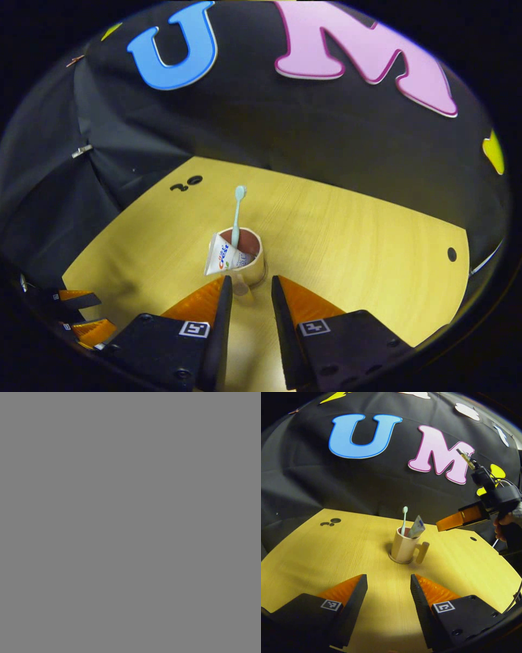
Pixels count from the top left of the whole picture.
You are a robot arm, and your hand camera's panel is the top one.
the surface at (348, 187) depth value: 44 cm
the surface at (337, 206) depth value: 41 cm
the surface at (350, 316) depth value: 6 cm
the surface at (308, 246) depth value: 33 cm
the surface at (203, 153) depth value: 59 cm
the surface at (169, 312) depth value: 7 cm
